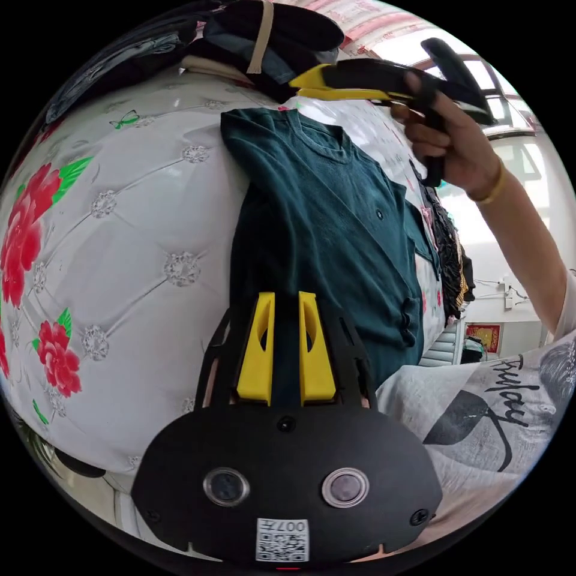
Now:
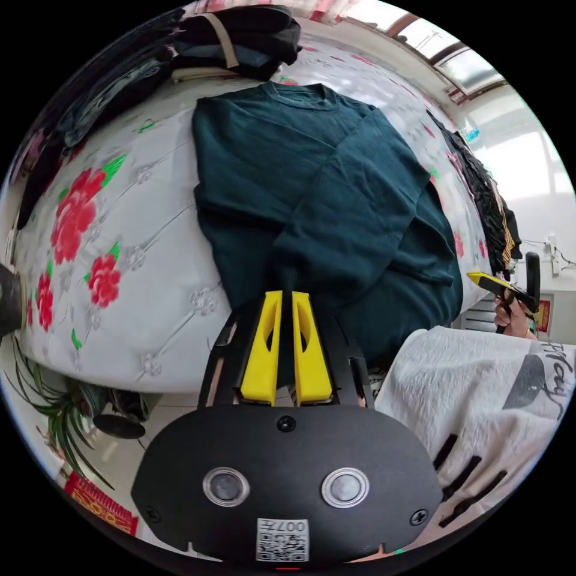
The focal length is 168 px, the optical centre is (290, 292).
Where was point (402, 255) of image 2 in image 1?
[385, 333]
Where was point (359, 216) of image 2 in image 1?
[358, 302]
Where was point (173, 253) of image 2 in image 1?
[150, 348]
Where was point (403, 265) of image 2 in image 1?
[385, 342]
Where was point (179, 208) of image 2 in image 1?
[154, 279]
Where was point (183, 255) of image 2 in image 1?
[165, 353]
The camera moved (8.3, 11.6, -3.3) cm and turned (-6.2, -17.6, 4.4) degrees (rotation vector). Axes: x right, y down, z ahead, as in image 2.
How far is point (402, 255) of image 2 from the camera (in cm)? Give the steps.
Same point in image 1: (385, 333)
Lens distortion: too large to triangulate
Estimated depth ≈ 29.8 cm
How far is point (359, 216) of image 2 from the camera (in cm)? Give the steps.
Same point in image 1: (358, 302)
Lens distortion: too large to triangulate
Estimated depth ≈ 28.0 cm
